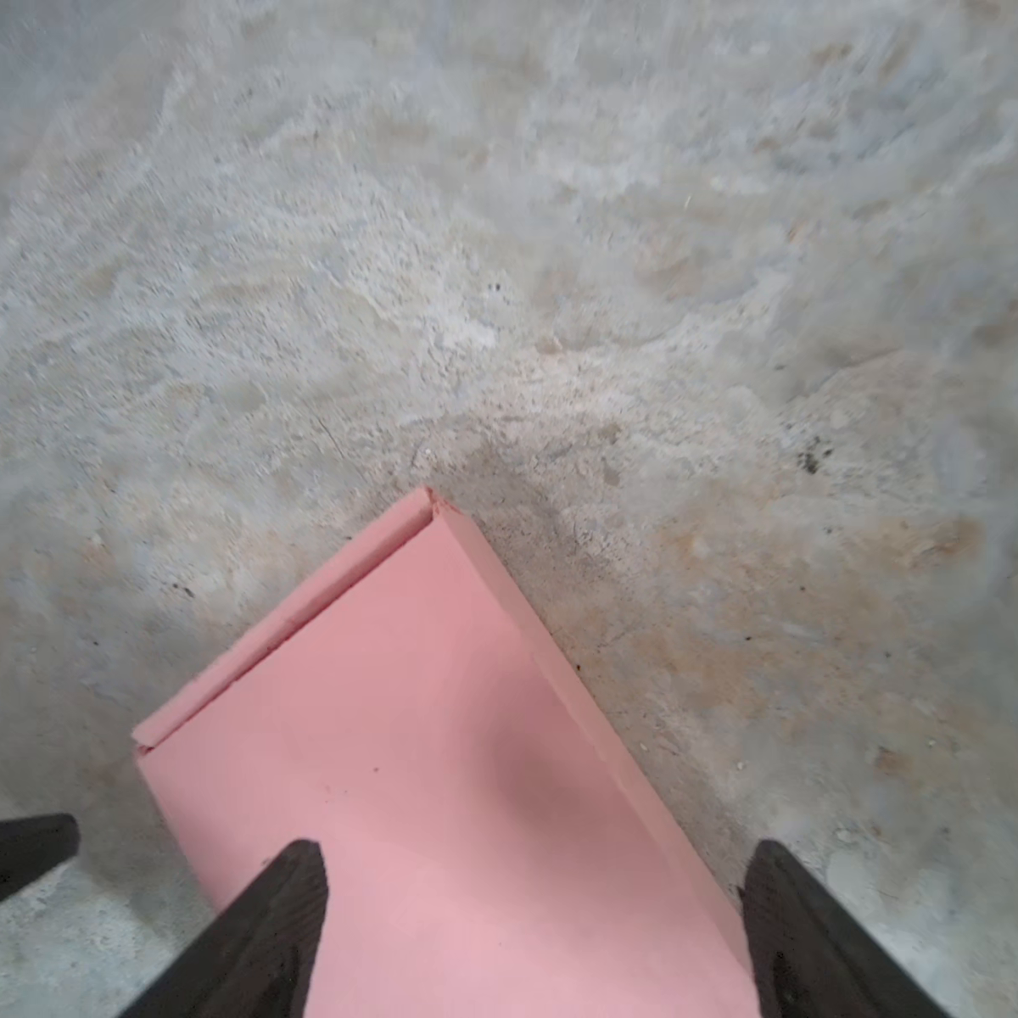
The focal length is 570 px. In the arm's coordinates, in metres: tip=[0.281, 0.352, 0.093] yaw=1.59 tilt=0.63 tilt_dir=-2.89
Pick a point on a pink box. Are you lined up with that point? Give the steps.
Pink box: pixel (396, 726)
Where the gripper would land if lowered straight down: (544, 802)
Error right in the picture ≈ -0.037 m
Error up in the picture ≈ 0.016 m
Picture right, in the arm's axes = (cos(yaw), sin(yaw)) = (cos(1.59), sin(1.59)) = (-0.019, 1.000)
Picture up, in the arm's axes = (-sin(yaw), cos(yaw)) = (-1.000, -0.019)
Move = error right * picture right + error up * picture up = -0.037 * (-0.019, 1.000) + 0.016 * (-1.000, -0.019) = (-0.015, -0.037) m
Goal = tip + move = (0.281, 0.352) + (-0.015, -0.037) = (0.266, 0.315) m
Length of the move = sqrt((-0.015)^2 + (-0.037)^2) = 0.040 m
Lined up (within 0.02 m)? 0.040 >= 0.02, so no
